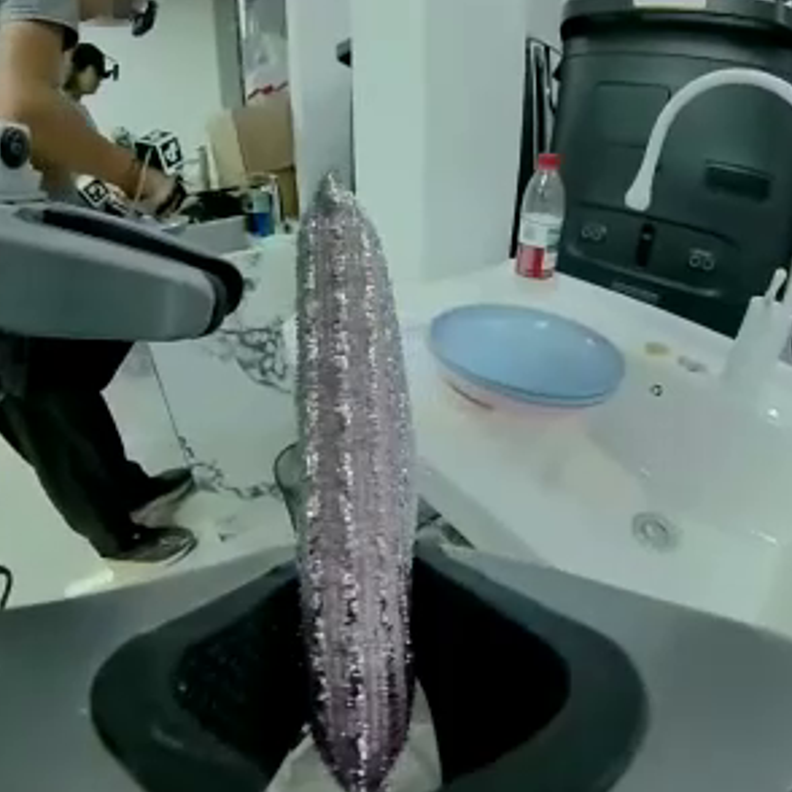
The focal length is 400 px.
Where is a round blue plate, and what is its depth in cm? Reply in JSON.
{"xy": [529, 356], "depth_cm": 52.8}
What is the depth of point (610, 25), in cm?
62.4
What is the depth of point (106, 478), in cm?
81.5
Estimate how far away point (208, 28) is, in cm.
253.2
